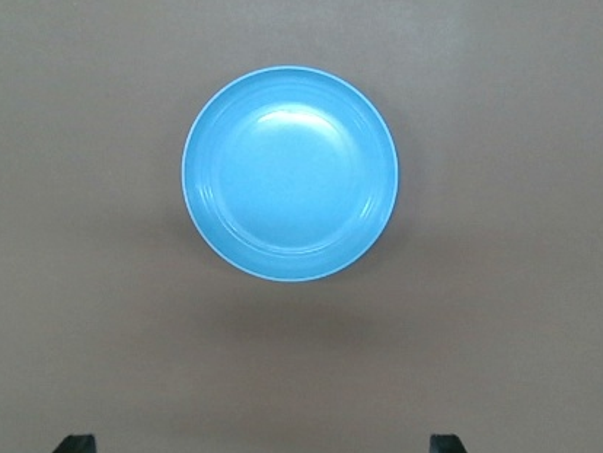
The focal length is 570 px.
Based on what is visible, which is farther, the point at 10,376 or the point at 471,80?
the point at 10,376

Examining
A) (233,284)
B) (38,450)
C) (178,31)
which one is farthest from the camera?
(38,450)

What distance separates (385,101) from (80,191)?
12.01 inches

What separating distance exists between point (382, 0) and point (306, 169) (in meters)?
0.165

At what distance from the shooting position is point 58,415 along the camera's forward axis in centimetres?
59.7

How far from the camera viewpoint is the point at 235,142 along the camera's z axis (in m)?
0.528

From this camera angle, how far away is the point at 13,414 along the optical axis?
1.964 feet

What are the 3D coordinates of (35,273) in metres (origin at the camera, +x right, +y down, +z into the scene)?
(-0.269, 0.047, 0.567)

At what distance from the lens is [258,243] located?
1.786 feet

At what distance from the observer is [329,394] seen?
22.87 inches

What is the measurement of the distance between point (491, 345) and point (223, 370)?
10.77 inches

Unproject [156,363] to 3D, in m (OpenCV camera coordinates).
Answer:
(-0.150, 0.142, 0.581)

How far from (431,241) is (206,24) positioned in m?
0.293

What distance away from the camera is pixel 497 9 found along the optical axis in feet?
1.656

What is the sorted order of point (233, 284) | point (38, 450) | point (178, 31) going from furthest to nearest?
point (38, 450) → point (233, 284) → point (178, 31)

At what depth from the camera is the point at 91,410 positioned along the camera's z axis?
1.950 ft

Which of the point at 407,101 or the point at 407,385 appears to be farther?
the point at 407,385

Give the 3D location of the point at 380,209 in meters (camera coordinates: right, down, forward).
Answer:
(0.073, -0.016, 0.522)

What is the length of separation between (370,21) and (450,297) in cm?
27.4

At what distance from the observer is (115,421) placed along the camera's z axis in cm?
59.6

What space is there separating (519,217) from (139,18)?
0.402 m

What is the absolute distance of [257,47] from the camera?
0.518 metres

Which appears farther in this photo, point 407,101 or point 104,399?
point 104,399
